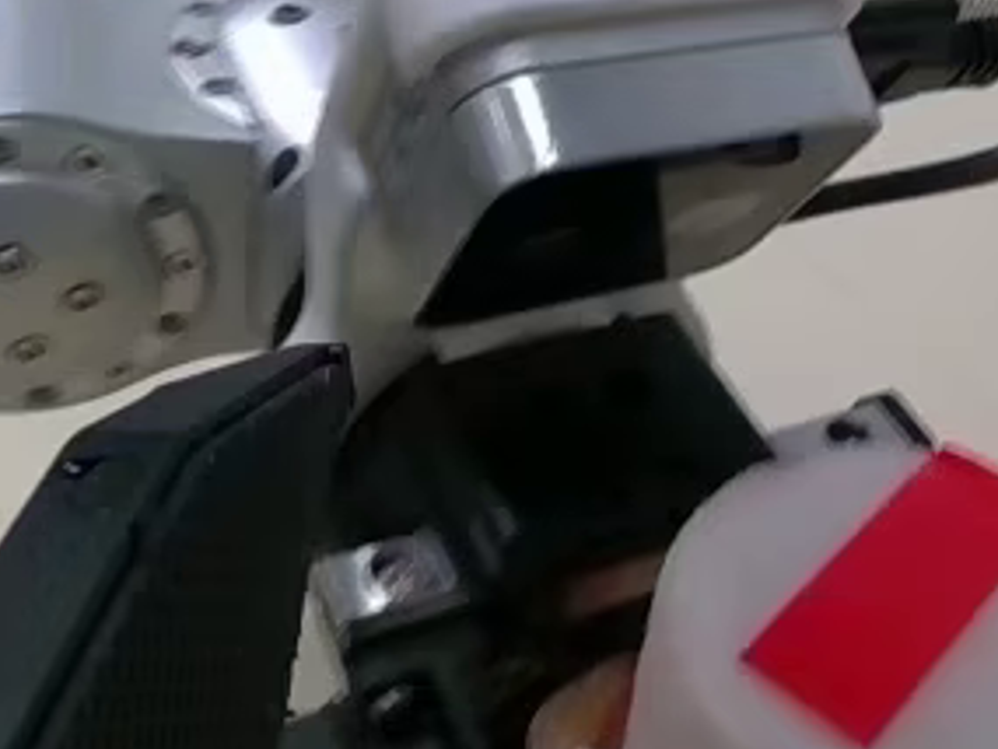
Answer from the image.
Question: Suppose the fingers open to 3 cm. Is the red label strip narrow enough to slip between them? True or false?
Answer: True

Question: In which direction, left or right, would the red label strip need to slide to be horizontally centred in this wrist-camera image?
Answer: Left

